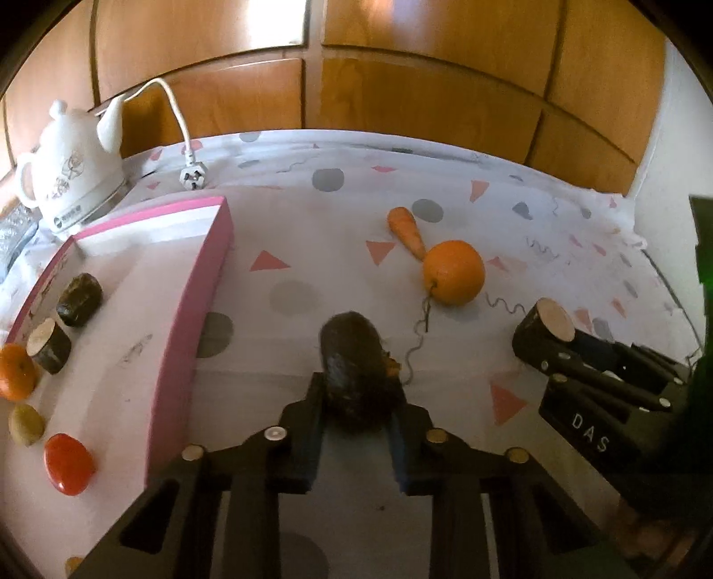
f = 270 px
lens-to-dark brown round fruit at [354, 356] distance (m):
0.094
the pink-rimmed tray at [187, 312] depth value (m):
0.113
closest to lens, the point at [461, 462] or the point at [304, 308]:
point at [461, 462]
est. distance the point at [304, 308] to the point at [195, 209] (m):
0.119
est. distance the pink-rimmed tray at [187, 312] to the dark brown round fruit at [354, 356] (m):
0.083
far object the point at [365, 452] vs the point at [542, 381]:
point at [542, 381]
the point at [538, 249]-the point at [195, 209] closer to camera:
point at [195, 209]
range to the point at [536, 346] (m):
0.130
